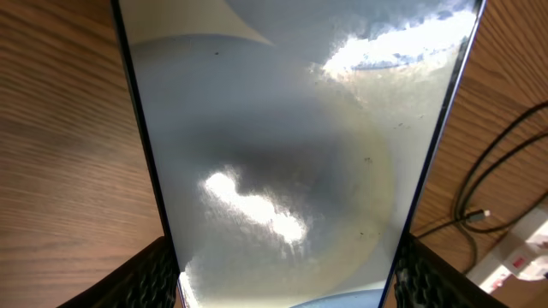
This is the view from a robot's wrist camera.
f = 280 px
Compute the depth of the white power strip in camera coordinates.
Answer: approximately 405 mm
